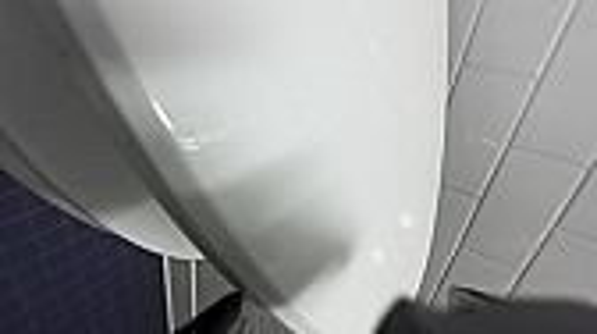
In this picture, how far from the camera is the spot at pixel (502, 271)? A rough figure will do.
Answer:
Roughly 0.38 meters.
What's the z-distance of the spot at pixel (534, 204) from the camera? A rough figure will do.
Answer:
Roughly 0.35 meters.
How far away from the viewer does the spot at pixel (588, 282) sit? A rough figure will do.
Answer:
Roughly 0.34 meters.
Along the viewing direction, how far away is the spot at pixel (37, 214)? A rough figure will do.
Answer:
Roughly 0.59 meters.
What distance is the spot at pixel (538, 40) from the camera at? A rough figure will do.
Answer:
Roughly 0.30 meters.
